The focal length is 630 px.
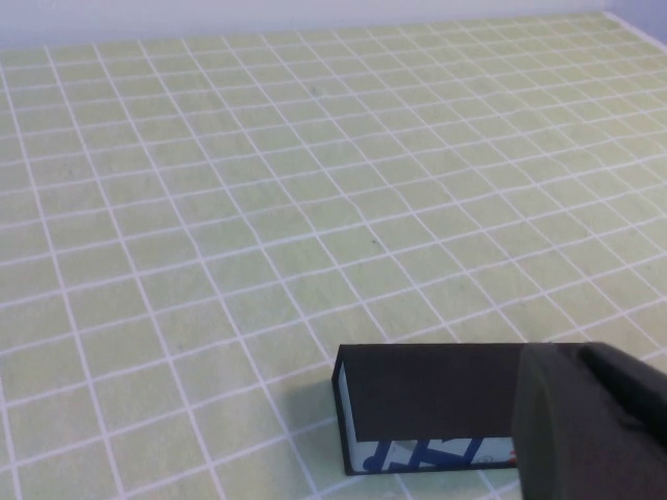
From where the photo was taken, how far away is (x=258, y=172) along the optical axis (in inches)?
21.66

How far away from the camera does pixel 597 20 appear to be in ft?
2.885

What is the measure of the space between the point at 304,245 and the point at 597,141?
347 millimetres

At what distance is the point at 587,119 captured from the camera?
0.673 m

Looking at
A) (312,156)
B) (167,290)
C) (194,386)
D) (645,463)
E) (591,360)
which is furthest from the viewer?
(312,156)

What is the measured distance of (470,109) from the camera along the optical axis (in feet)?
2.179

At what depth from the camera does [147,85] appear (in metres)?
0.631

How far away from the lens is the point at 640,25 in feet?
2.971

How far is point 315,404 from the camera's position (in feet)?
1.270

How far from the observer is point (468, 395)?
13.86 inches

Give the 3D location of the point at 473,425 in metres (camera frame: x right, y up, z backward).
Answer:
(0.078, -0.089, -0.341)

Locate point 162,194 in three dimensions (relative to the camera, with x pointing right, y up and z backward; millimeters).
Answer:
(-137, 54, -515)

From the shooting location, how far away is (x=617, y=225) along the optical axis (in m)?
0.543

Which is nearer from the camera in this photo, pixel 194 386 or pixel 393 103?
pixel 194 386

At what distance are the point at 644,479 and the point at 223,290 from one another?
15.41 inches

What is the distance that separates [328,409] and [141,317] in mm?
141

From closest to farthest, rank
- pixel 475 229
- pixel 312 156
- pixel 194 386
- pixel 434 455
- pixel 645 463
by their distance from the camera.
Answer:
pixel 645 463 → pixel 434 455 → pixel 194 386 → pixel 475 229 → pixel 312 156

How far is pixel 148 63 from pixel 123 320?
0.352 m

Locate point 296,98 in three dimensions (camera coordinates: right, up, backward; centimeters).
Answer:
(-3.4, 16.6, -64.4)

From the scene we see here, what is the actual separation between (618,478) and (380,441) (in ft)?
0.880

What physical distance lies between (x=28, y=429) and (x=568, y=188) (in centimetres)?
47.3

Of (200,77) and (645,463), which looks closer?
(645,463)

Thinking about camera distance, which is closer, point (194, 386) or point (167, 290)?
point (194, 386)
